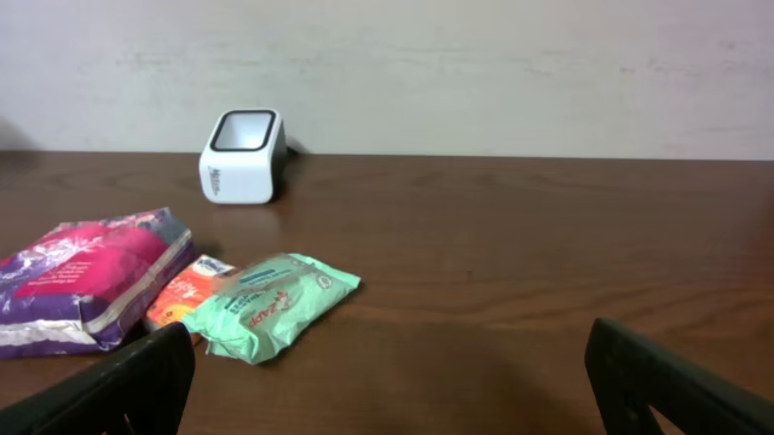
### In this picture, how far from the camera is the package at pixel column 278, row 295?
304 millimeters.

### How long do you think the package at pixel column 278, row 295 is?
110 millimeters.

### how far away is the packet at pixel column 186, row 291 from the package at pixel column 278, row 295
78 millimeters.

